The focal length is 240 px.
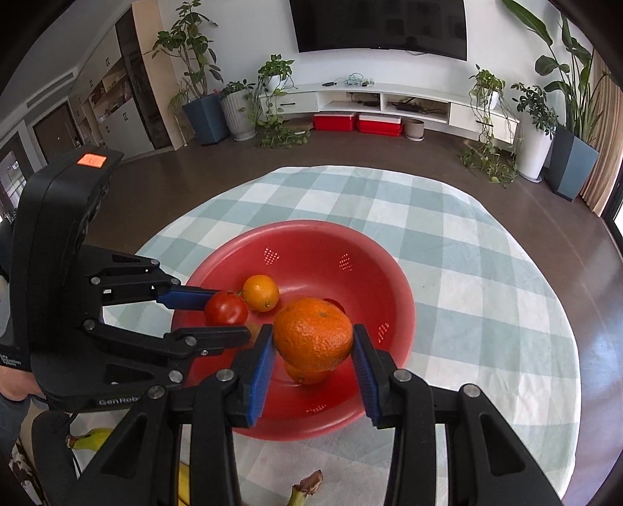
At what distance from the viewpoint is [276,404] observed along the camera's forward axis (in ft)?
0.517

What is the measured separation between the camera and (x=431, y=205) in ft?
1.039

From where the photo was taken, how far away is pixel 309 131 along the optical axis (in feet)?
6.047

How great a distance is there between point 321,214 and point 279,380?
227 millimetres

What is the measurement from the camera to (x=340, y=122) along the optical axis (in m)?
1.687

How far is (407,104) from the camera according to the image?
4.604ft

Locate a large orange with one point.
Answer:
[313,333]

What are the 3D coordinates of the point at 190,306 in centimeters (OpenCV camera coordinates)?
(-9.4, 2.8, 16.5)

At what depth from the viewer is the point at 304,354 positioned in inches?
3.95

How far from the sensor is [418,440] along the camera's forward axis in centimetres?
4.7

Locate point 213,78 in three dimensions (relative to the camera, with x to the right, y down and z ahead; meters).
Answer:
(-0.961, -1.878, 1.614)

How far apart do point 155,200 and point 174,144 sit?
129.8 centimetres

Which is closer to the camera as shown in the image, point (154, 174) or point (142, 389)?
point (142, 389)

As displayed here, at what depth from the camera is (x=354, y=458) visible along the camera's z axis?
14.2cm

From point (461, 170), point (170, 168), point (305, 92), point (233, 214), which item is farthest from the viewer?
point (170, 168)

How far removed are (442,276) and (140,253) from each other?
453 mm

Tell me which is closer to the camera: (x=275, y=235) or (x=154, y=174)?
(x=275, y=235)

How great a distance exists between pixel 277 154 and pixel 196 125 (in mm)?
1152
